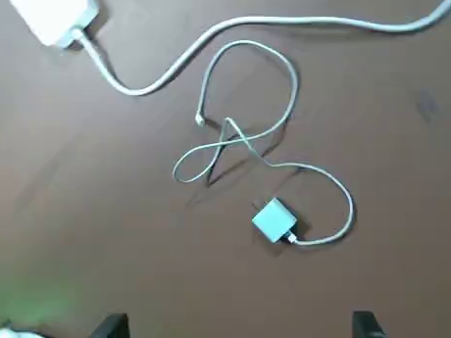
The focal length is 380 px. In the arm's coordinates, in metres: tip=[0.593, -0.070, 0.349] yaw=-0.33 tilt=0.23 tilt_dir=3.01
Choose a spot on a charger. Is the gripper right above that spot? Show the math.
Charger: pixel (274, 221)
Where the gripper would land: (320, 182)
Offset right in the image ≈ -0.057 m
Offset up in the image ≈ -0.050 m
Image right, in the arm's axes = (cos(yaw), sin(yaw)) = (cos(-0.33), sin(-0.33)) = (0.946, -0.324)
Image up, in the arm's axes = (-sin(yaw), cos(yaw)) = (0.324, 0.946)
Move = offset right × image right + offset up × image up = -0.057 × (0.946, -0.324) + (-0.050) × (0.324, 0.946) = (-0.070, -0.029) m
Target = tip + move = (0.593, -0.070) + (-0.070, -0.029) = (0.523, -0.099) m
Distance to move = √((-0.070)² + (-0.029)²) = 0.076 m
Lined up (within 0.02 m)? 0.076 ≥ 0.02, so no
